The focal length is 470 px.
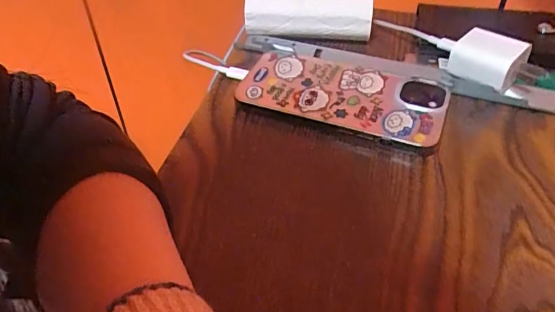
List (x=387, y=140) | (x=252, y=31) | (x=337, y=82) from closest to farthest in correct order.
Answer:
(x=387, y=140), (x=337, y=82), (x=252, y=31)

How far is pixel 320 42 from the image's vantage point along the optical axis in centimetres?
37.1

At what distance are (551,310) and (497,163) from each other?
0.10 meters

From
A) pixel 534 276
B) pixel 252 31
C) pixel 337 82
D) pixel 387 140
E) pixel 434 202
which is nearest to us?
pixel 534 276

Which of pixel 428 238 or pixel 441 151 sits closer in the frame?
pixel 428 238

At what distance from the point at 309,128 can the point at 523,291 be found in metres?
0.16

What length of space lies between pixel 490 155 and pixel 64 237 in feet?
0.81

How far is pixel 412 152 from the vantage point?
293 mm

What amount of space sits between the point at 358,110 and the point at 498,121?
0.318 ft

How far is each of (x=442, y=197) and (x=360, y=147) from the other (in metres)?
0.06

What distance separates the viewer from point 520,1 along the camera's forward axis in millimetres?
384

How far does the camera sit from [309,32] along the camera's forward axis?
36.8 centimetres

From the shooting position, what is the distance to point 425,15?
39.4cm

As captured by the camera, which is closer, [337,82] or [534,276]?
[534,276]

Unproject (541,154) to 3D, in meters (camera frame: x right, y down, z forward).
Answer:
(0.167, -0.001, 0.294)

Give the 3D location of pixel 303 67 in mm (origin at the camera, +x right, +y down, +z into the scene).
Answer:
(19, -65, 343)

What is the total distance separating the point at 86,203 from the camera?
0.650ft

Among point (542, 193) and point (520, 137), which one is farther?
point (520, 137)

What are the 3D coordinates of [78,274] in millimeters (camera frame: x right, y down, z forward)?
(-87, 52, 205)

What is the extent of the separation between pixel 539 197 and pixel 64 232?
0.845 ft

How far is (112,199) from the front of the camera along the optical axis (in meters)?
0.20

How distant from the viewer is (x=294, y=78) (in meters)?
0.34

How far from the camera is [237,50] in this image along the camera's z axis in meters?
0.39
